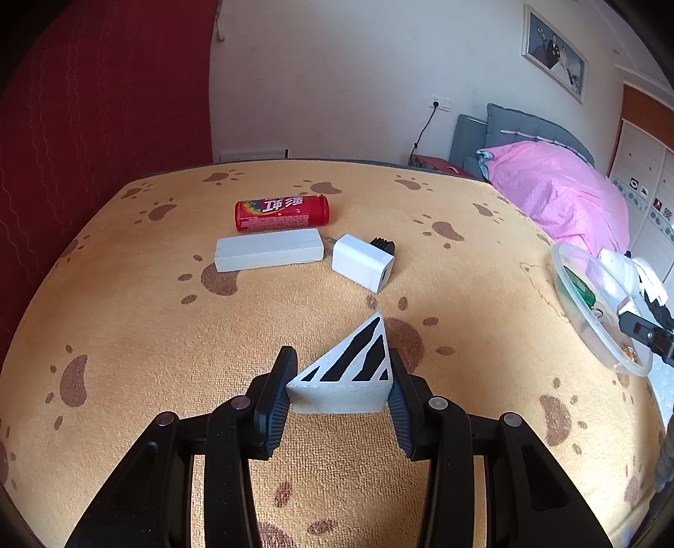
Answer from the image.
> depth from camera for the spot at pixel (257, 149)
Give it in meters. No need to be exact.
It's about 1.32 m away.
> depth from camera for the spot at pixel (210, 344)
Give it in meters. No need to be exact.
It's about 0.15 m away.
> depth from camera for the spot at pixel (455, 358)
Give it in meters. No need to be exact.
It's about 0.16 m away.
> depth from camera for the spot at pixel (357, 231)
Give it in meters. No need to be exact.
It's about 0.26 m away.
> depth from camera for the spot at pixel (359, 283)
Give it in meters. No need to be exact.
It's about 0.20 m away.
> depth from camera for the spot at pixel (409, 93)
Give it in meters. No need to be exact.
It's about 1.22 m away.
